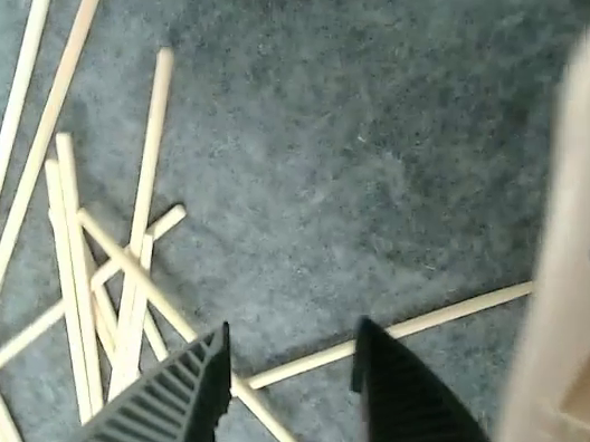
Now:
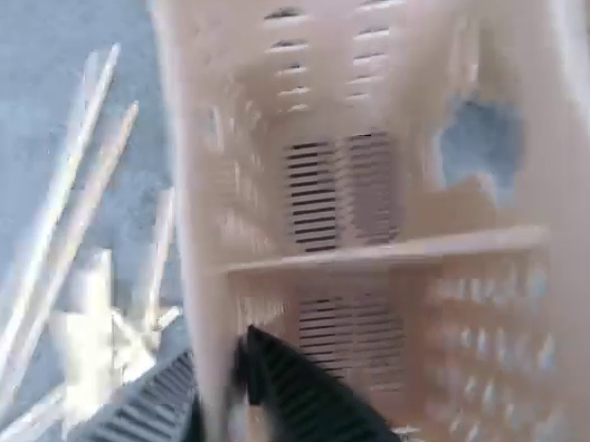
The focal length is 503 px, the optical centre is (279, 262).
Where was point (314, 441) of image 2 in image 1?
on the gripper
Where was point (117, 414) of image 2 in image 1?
on the gripper
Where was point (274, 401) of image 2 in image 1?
on the gripper
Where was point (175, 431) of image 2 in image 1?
on the gripper
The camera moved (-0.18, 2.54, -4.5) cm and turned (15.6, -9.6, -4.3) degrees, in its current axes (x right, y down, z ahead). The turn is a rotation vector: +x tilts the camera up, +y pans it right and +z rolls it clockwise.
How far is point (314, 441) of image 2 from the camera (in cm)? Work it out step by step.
Same point in image 1: it moves with the camera, so can't triangulate
Depth by eye ≈ 8.7 cm
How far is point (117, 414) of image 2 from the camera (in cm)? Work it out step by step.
Same point in image 1: it moves with the camera, so can't triangulate
Depth by eye ≈ 9.5 cm
